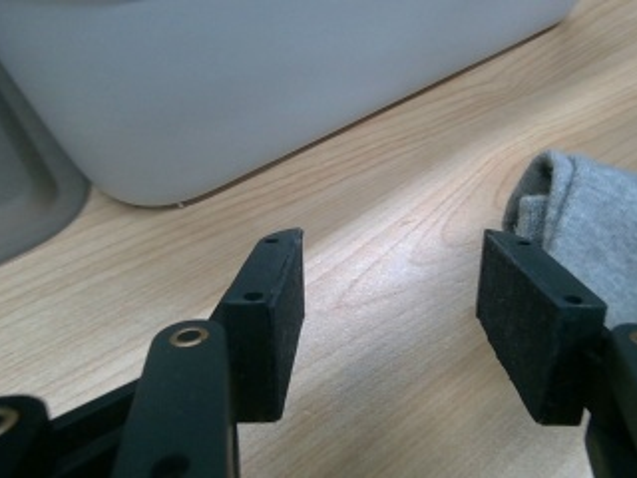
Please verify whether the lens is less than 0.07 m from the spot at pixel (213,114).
Nope
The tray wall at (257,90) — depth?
About 0.144 m
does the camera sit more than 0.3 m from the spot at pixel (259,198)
Nope
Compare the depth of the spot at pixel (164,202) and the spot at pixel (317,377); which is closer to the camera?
The spot at pixel (317,377)
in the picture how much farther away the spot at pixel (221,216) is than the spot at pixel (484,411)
About 0.043 m
